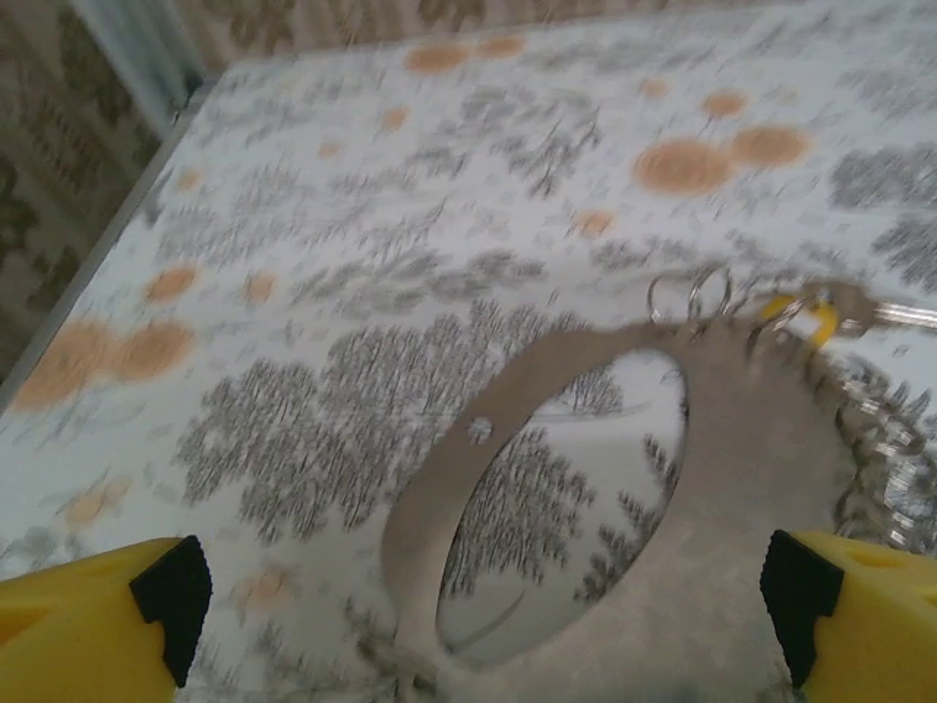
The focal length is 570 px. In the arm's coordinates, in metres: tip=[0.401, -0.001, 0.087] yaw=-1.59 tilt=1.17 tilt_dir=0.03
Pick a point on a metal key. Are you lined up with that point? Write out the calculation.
Metal key: at (864, 314)
Spot straight below the gripper: (518, 663)
Gap right in the picture ≈ 0.126 m
Gap up in the picture ≈ 0.101 m
Picture right, in the arm's axes = (cos(yaw), sin(yaw)) = (cos(-1.59), sin(-1.59)) = (-0.019, -1.000)
Picture up, in the arm's axes = (-sin(yaw), cos(yaw)) = (1.000, -0.019)
Move = gap right × picture right + gap up × picture up = 0.126 × (-0.019, -1.000) + 0.101 × (1.000, -0.019) = (0.099, -0.128) m
New position = tip + move = (0.401, -0.001) + (0.099, -0.128) = (0.500, -0.129) m
Distance to move = √(0.099² + (-0.128)²) = 0.162 m
Lined up (within 0.02 m)? 0.162 ≥ 0.02, so no
